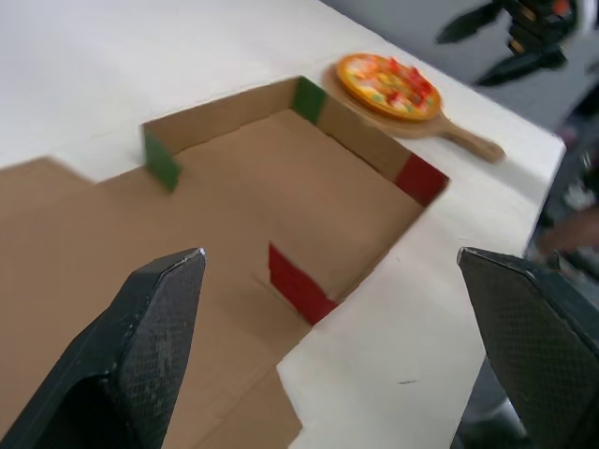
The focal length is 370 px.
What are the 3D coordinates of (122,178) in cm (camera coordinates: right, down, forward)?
(-15.6, -4.0, 32.1)

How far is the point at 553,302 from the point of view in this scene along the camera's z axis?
0.066 meters

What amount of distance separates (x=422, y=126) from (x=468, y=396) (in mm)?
369

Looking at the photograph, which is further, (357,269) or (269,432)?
(357,269)

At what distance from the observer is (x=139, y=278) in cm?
7.4

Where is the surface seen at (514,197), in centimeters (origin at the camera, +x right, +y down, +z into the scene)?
(28.4, -3.5, 48.9)

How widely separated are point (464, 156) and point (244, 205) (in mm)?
351

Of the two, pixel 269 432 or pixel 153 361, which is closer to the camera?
pixel 153 361

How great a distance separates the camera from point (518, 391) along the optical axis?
7.6cm

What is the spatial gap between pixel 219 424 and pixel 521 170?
538 millimetres

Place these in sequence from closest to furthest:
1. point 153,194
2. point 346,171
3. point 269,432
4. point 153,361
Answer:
point 153,361 → point 269,432 → point 153,194 → point 346,171

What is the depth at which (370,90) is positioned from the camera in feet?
1.700

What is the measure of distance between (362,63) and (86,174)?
428mm

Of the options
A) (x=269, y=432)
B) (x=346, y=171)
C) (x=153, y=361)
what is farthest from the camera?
(x=346, y=171)

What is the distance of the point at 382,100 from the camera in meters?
0.511

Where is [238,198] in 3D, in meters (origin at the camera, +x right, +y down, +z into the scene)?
(-0.058, -0.023, 0.340)

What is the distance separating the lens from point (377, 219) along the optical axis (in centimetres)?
37.6

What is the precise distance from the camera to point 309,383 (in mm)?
254

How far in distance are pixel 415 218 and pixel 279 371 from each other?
0.733ft

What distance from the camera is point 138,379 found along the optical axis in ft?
0.203

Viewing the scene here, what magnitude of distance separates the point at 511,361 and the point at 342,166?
35.6 cm

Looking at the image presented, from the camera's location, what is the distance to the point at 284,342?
0.265 metres
